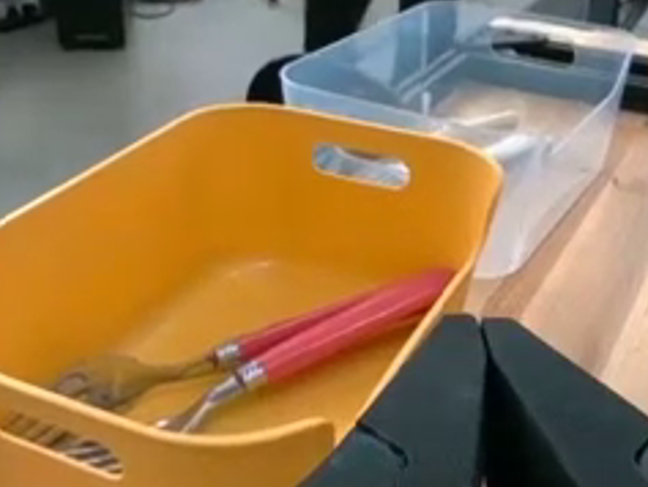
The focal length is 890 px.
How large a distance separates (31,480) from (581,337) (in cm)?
23.3

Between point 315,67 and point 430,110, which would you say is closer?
point 315,67

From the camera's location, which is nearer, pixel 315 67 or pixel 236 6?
pixel 315 67

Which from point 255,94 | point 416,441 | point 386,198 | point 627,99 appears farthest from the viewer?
point 627,99

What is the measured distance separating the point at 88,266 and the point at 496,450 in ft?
0.92

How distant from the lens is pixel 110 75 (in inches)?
127.18

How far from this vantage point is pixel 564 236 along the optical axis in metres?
0.46

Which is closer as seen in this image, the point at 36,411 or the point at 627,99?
the point at 36,411

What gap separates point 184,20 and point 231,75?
0.70 meters

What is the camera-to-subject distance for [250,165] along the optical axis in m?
0.41

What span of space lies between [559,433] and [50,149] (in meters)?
2.75

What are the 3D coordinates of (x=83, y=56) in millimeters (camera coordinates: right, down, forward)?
(-900, -710, 3407)

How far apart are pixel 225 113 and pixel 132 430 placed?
0.21 m

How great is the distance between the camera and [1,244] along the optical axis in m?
0.31

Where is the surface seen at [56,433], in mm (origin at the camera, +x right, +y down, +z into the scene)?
(-78, 56, 271)

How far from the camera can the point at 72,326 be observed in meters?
0.34

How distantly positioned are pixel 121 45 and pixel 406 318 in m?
3.38

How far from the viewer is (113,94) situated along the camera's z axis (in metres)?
3.07

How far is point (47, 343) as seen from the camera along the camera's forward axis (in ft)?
1.09

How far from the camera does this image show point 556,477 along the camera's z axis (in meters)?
0.07

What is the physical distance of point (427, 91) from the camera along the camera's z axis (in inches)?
23.39

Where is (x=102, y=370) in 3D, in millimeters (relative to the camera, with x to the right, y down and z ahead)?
(-83, 48, 346)

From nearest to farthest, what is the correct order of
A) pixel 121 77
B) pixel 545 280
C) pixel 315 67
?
pixel 545 280 < pixel 315 67 < pixel 121 77
